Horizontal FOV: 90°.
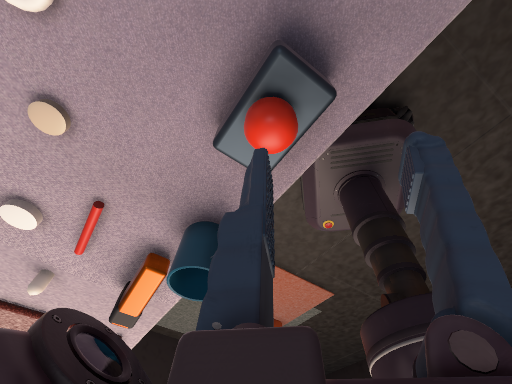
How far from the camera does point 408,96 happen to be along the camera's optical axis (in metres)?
0.997

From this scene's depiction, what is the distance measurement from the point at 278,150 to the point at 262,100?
0.052m

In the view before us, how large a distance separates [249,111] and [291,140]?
5.1 centimetres

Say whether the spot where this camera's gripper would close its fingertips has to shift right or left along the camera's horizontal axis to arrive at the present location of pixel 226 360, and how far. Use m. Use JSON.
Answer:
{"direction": "left", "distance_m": 0.018}

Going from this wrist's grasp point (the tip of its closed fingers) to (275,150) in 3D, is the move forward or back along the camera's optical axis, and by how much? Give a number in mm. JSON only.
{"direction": "forward", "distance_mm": 58}

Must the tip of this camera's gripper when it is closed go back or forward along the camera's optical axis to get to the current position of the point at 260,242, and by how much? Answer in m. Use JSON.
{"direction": "back", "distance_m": 0.088}

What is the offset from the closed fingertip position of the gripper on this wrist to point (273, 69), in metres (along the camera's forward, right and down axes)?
(0.042, 0.005, -0.097)

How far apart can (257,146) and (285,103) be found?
0.050 m

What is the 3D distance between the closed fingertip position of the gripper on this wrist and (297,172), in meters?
0.176

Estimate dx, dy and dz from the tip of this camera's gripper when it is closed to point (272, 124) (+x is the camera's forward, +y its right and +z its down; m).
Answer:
(0.039, 0.004, -0.044)

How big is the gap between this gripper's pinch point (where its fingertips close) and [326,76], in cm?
16.0

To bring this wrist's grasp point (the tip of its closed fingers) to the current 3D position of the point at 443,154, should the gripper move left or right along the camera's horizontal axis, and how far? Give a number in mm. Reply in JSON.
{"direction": "right", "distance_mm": 95}

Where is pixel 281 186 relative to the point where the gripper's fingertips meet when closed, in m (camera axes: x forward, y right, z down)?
(0.185, 0.027, 0.011)

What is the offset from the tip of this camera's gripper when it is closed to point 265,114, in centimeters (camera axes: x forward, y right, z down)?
(4.0, -0.3, -5.3)

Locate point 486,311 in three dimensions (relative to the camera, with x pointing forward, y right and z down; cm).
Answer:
(8.1, 7.2, 3.7)

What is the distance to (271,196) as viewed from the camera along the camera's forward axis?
174 millimetres

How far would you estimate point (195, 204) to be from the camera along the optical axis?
0.414 meters

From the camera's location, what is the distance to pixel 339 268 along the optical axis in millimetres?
1644

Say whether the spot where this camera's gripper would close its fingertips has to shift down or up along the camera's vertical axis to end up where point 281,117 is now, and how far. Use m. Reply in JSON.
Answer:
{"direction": "up", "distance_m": 0.050}

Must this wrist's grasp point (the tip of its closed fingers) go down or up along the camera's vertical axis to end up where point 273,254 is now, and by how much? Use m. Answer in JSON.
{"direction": "down", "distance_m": 0.055}
